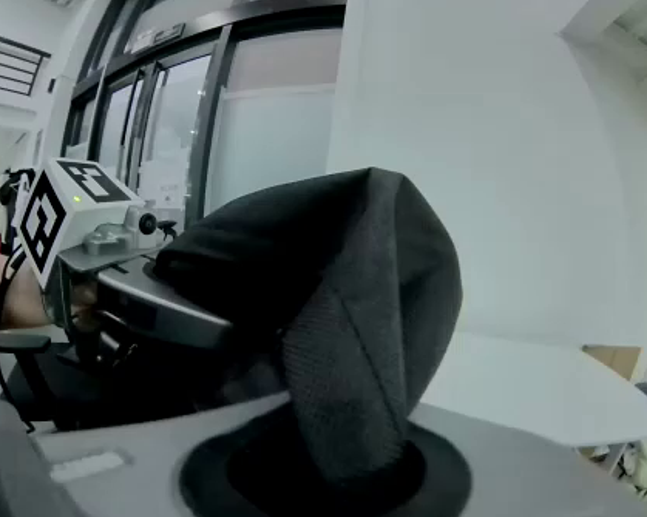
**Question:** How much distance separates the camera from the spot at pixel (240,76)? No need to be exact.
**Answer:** Looks like 5 feet.

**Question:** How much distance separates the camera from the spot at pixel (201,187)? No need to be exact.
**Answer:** Looks like 5 feet.

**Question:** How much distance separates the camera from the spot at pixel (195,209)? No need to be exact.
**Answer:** Looks like 5 feet.

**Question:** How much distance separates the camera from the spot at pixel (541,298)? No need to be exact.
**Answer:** Looks like 3 feet.

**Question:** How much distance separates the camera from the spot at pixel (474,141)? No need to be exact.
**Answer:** Looks like 3 feet.

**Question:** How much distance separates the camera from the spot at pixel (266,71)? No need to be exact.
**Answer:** Looks like 4 feet.

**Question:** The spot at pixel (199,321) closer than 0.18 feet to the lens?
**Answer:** nope

